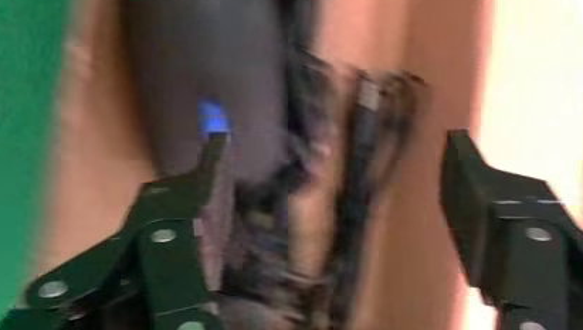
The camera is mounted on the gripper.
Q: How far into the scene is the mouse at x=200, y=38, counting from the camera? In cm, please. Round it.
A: 25 centimeters.
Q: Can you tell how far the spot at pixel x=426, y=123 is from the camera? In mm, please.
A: Looks like 326 millimeters.
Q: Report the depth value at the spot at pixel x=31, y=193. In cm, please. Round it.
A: Maybe 25 centimeters.
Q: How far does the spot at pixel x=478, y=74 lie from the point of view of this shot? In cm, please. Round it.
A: Close to 31 centimeters.
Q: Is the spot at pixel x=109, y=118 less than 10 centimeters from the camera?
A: no
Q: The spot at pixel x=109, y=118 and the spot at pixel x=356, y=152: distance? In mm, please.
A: I get 125 millimeters.
